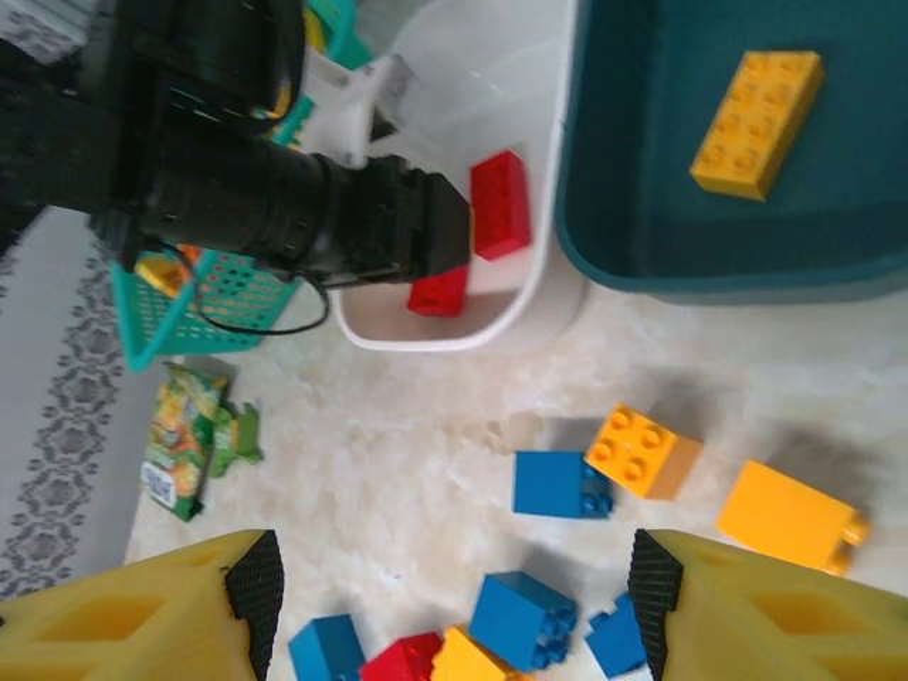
Turned a quarter turn clockwise, would the small orange-yellow plastic brick at (771, 95) sit above the blue brick at (556, 483) in the picture? Format: JSON Answer: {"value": "no"}
To place a cup beside the blue brick at (556, 483) on the side away from the small orange-yellow plastic brick at (771, 95), should it go left or right of the blue brick at (556, 483) in the image? Format: JSON Answer: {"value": "left"}
